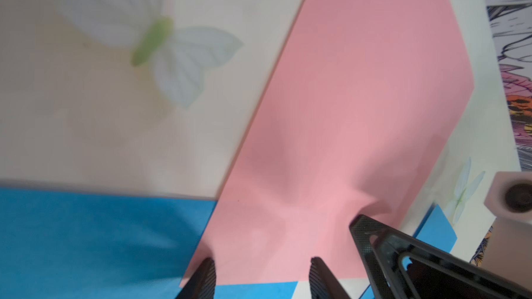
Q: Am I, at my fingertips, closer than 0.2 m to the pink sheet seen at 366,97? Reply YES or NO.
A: YES
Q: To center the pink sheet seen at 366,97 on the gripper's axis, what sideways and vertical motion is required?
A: right 0.056 m, then up 0.066 m
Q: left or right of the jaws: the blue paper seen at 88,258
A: left
